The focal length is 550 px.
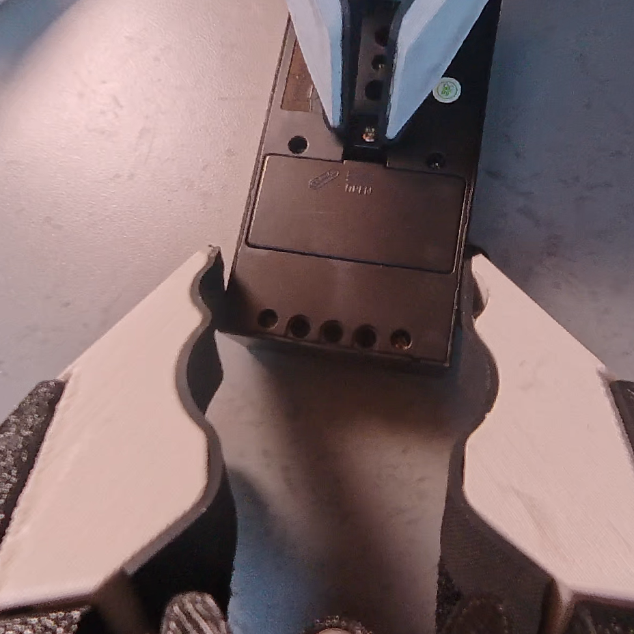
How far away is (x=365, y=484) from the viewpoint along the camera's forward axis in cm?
14.4

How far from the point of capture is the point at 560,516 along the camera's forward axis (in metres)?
0.069

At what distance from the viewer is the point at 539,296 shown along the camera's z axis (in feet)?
0.484

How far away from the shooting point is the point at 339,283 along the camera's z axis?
0.445ft

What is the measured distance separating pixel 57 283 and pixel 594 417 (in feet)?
0.492

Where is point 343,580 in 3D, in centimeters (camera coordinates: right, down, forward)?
(0.7, 6.7, 14.0)

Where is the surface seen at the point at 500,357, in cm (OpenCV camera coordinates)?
(3.3, 0.7, 9.6)

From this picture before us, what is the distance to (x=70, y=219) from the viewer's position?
0.173 m

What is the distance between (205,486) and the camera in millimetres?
75

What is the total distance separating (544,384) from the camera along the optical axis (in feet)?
0.296

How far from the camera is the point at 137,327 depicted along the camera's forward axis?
0.106 meters

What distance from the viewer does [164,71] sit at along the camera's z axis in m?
0.180

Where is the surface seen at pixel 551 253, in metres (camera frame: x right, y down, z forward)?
(0.066, -0.018, 0.150)
